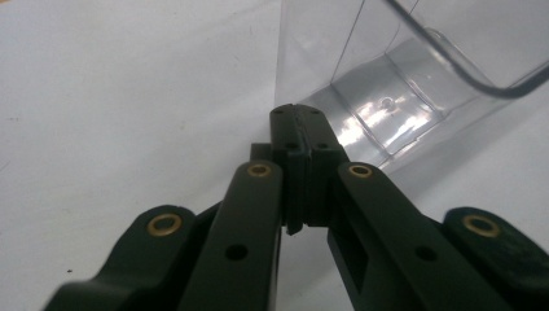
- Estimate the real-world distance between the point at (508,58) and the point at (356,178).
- 17.4 centimeters
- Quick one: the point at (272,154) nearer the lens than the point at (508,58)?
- yep
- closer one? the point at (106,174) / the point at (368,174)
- the point at (368,174)
